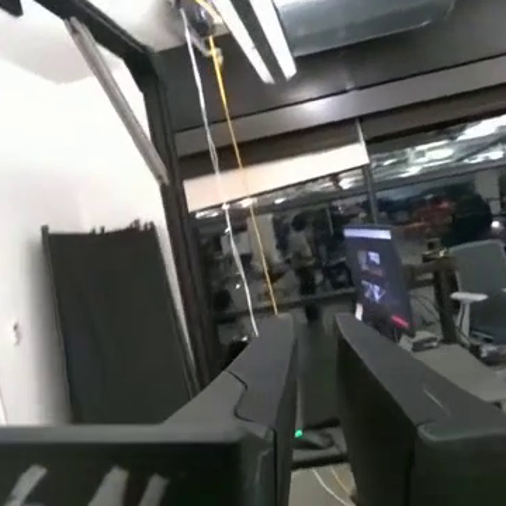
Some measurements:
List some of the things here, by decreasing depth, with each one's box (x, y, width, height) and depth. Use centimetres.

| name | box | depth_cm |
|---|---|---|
| fluorescent ceiling light | [424, 148, 30, 12] | 391.0 |
| black curtain | [42, 225, 151, 198] | 337.7 |
| fluorescent ceiling light | [250, 0, 47, 80] | 242.0 |
| black computer monitor | [343, 225, 72, 112] | 151.4 |

